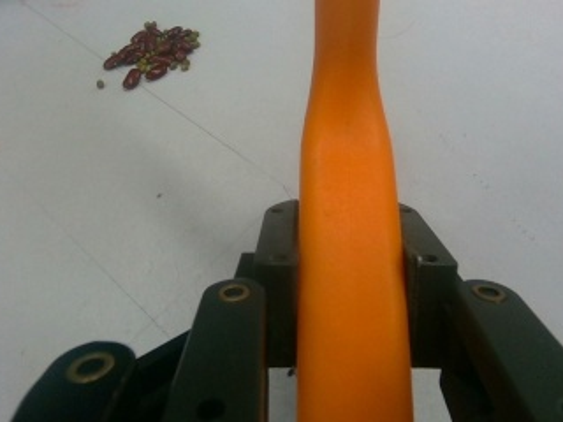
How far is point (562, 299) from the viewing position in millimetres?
168

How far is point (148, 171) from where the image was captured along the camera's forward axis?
8.53 inches

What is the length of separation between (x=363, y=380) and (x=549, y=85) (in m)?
0.261

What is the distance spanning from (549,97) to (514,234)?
0.112 meters

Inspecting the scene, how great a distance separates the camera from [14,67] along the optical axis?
266 mm

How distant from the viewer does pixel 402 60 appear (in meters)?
0.257

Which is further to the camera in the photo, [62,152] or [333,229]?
[62,152]

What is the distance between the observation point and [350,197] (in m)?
0.088

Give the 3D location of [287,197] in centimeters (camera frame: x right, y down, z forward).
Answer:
(0.4, -0.7, 20.4)

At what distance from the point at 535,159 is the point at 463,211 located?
0.199 ft

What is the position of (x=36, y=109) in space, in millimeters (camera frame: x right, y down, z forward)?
(-151, -63, 244)

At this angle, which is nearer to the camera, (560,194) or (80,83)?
(560,194)

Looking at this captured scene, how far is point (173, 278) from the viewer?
0.602 ft

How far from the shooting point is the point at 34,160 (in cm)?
22.4

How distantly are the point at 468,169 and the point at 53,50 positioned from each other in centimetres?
28.6

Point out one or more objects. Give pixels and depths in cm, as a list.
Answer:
- orange brush handle (349, 218): 8.5 cm

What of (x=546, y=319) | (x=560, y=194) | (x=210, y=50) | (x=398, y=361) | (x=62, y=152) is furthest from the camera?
(x=210, y=50)

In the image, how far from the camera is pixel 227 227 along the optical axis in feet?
0.644
